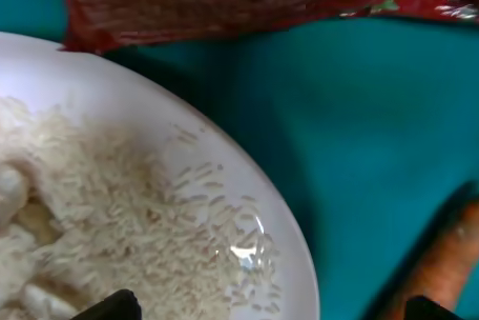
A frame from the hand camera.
which way does the large white plate at pixel (0, 64) need to move to get to the orange carrot? left or right?
A. right
B. left
Answer: A
in the photo, does the large white plate at pixel (0, 64) have to go down or up to get to the orange carrot?
A. down
B. up
Answer: A
